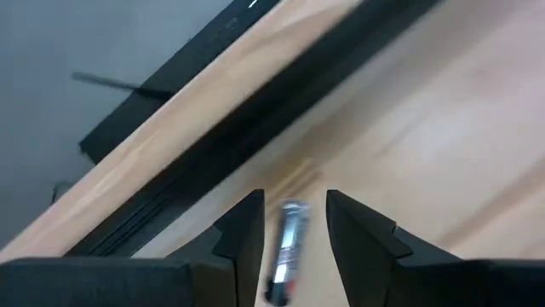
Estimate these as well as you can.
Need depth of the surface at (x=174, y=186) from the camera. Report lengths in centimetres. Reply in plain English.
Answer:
The camera is 12.2 cm from the surface at (x=174, y=186).
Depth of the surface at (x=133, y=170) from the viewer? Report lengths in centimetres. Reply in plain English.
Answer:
11.8 cm from the camera.
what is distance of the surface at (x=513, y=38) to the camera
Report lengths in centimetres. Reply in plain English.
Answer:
I'd estimate 11.4 cm.
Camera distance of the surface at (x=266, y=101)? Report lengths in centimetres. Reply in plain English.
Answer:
11.4 cm or so.
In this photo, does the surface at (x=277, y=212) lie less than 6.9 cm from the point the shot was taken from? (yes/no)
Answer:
no
